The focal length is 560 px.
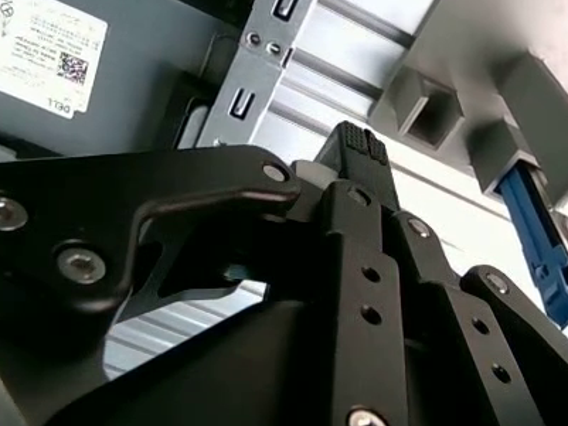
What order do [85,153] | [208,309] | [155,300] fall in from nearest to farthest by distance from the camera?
[155,300]
[85,153]
[208,309]

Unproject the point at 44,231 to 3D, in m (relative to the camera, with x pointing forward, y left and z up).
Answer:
(0.076, 0.032, -0.002)

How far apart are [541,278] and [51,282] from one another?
0.254 metres

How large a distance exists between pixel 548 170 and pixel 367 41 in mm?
146

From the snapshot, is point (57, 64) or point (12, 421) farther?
point (57, 64)

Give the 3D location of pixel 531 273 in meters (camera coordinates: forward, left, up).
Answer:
(0.282, -0.128, -0.032)

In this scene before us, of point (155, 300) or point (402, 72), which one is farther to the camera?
point (402, 72)

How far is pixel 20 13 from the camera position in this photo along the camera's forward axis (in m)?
0.196

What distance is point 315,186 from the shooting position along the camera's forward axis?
0.433 feet

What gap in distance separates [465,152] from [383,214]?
0.881 ft

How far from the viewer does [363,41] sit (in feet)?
1.133

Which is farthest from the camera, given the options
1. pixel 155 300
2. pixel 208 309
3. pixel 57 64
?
pixel 208 309

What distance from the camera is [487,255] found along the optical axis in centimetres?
43.0

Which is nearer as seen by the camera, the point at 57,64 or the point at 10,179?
the point at 10,179

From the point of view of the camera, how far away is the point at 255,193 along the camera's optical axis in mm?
107

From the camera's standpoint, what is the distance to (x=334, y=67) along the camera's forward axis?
0.357 meters

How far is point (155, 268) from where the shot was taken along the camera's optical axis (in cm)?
9.8

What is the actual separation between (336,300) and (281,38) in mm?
114

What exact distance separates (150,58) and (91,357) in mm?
146

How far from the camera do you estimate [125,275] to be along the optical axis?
0.076 m

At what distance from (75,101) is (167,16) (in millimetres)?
51

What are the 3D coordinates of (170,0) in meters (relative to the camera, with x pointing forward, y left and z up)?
(0.187, 0.038, 0.071)

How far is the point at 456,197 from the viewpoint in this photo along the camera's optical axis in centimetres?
40.3
